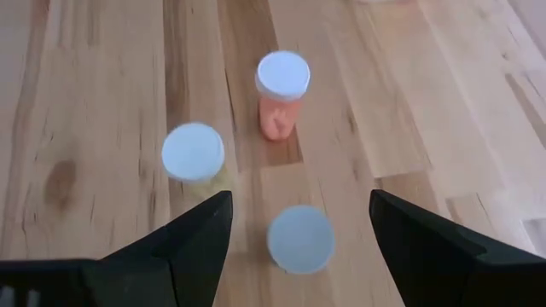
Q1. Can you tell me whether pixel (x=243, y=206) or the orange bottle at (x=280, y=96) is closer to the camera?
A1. The nearer one is the orange bottle at (x=280, y=96).

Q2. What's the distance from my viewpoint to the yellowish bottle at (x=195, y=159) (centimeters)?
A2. 11.5 cm from the camera.

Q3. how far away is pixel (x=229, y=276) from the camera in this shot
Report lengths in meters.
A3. 0.154 m from the camera.

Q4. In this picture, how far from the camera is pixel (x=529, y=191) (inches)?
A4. Estimated at 7.2 in.

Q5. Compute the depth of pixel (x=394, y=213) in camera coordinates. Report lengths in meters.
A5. Looks like 0.086 m.

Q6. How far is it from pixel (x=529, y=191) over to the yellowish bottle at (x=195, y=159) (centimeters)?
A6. Straight line: 21.5 cm.

